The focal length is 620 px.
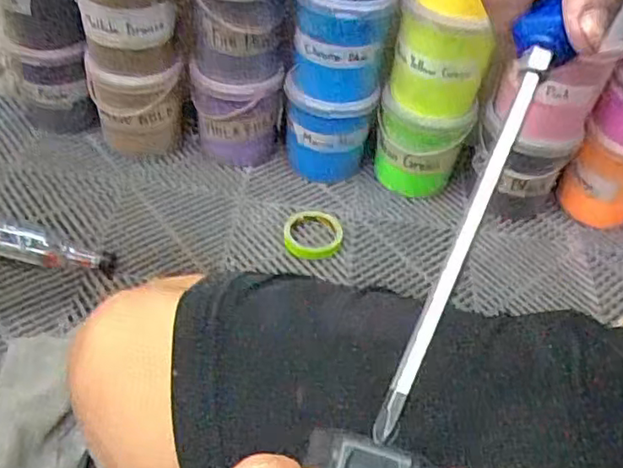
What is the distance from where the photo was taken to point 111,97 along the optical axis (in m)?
1.04

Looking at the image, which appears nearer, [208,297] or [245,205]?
[208,297]

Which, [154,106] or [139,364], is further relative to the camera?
[154,106]

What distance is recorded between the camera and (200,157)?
110.8 centimetres

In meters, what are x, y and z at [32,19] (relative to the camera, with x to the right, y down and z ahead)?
(-0.454, -0.348, 1.009)

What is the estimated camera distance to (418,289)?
3.208 feet

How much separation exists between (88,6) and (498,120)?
26.34 inches

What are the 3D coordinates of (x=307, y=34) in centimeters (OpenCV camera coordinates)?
(-0.6, -30.4, 94.4)

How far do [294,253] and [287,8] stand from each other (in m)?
0.37

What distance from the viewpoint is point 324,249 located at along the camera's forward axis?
0.99m

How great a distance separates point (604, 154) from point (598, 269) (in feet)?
0.63

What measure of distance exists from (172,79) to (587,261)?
2.472 feet

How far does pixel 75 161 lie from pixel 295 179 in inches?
15.70

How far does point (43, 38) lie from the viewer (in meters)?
1.03

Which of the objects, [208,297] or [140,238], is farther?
[140,238]

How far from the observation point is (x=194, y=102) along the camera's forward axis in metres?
1.05

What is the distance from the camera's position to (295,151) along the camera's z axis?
109.4 cm

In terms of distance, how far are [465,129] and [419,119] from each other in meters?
0.08

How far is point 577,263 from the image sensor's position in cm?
103.5

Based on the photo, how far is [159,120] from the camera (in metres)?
1.07

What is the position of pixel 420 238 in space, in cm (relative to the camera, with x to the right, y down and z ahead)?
(18.2, 0.8, 103.2)

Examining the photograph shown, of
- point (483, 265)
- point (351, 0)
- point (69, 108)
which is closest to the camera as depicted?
point (351, 0)

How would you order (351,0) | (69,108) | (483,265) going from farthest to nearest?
(69,108) → (483,265) → (351,0)
